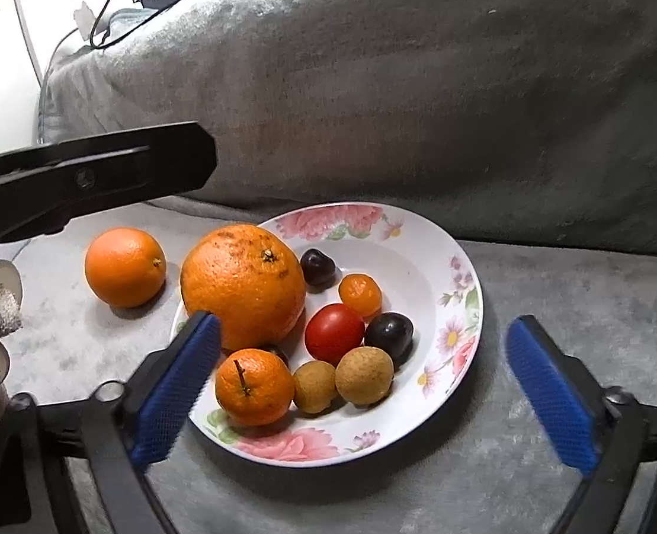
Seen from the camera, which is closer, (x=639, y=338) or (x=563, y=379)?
(x=563, y=379)

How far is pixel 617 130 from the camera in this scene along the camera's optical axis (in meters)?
0.15

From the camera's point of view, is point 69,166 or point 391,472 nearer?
point 69,166

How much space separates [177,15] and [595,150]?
307 mm

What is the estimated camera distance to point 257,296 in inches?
7.17

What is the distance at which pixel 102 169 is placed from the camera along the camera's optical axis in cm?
6.8

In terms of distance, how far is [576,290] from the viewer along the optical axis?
18.8 cm

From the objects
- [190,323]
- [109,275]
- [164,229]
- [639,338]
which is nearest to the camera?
[190,323]

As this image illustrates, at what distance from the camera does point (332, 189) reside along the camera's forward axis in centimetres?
25.9

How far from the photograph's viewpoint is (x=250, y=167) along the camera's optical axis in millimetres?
272

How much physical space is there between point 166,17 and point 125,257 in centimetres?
19.2

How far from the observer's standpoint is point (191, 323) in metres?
0.11

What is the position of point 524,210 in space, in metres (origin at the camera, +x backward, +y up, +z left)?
(-0.212, 0.034, -0.128)

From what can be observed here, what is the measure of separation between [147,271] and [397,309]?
18.1 cm

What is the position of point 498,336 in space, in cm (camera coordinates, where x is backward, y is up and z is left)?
(-18.7, -4.1, -9.4)

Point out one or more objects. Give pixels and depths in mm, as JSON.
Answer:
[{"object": "flowered plate", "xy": [454, 268], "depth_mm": 195}, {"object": "big orange", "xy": [244, 287], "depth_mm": 180}, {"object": "stray orange", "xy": [125, 266], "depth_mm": 240}]

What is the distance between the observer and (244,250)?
190 millimetres

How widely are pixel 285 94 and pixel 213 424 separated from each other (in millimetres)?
194
